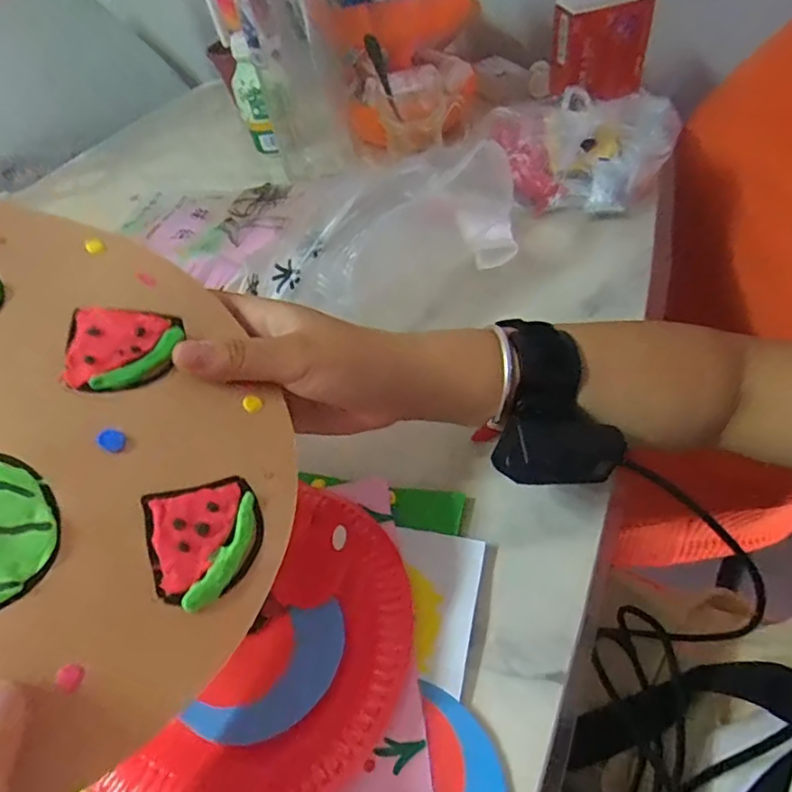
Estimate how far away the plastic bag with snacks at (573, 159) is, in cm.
54.8
